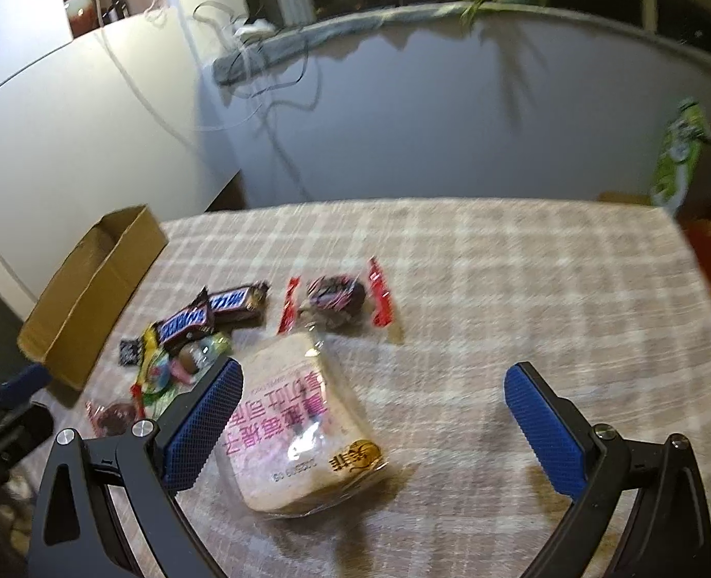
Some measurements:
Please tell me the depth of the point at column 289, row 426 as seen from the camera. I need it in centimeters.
~15.9 centimeters
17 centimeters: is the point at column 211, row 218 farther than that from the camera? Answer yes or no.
Yes
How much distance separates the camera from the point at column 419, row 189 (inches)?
~29.3 inches
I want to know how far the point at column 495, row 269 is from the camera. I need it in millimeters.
~237 millimeters
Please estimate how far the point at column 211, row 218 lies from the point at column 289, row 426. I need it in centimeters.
~33.5 centimeters
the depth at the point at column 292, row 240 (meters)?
~0.320 meters
